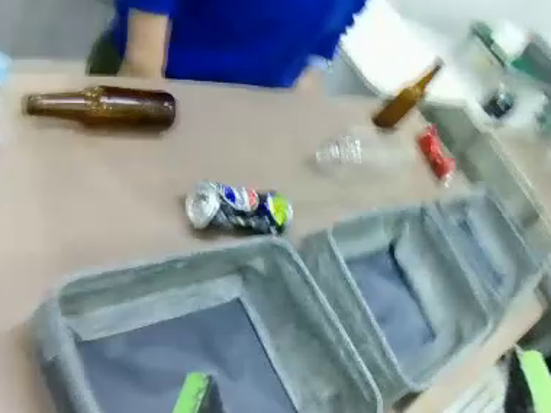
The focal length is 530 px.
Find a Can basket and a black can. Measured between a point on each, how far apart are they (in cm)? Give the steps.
Can basket: at (476, 245), depth ≈ 103.9 cm
Black can: at (237, 209), depth ≈ 62.2 cm
Gap in the image plane ≈ 47.1 cm
Depth gap = 103.9 - 62.2 = 41.7 cm
Straight-line distance = √(gap in the image plane² + depth gap²) = √(47.1² + 41.7²) = 62.9 cm
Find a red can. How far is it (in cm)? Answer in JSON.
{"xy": [437, 154], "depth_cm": 111.0}
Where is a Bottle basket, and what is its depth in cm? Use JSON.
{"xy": [212, 358], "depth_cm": 52.1}
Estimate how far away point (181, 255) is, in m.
0.468
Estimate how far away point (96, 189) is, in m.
0.565
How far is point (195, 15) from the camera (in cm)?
76.6
